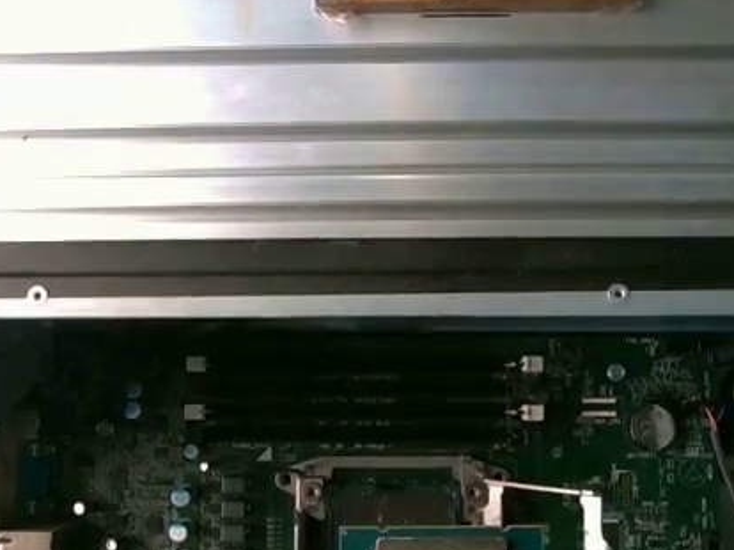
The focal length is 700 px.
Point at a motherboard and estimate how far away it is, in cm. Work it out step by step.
Position in the image: (217, 456)
Edges: (19, 498), (717, 518)
Span in the image = sqrt((717 - 19)^2 + (518 - 498)^2) = 698 px
Actual span: about 30.4 cm
Depth = focal length * actual span / span in the image = 700 * 30.4 / 698 = 30.5 cm
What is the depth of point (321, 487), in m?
0.30
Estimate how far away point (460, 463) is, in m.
0.31
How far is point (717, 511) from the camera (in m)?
0.30
